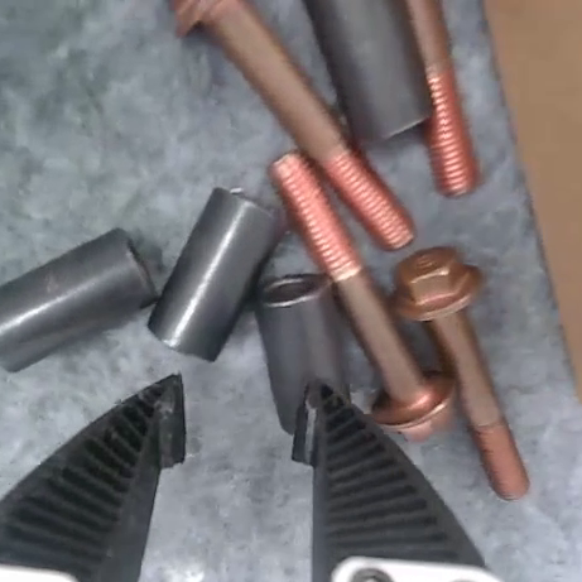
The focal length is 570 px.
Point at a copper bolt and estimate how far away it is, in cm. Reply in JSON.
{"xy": [414, 407], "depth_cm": 13.2}
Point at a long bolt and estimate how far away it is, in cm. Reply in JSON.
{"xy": [249, 43], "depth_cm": 11.4}
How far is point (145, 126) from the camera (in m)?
0.125
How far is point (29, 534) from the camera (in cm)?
8.2
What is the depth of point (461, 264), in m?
0.130
